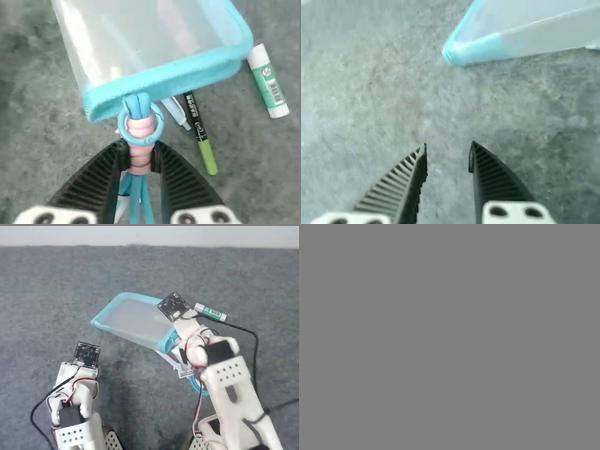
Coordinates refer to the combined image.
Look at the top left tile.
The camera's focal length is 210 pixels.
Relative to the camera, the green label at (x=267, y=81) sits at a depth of 24 centimeters.
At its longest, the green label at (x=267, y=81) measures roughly 5 centimeters.
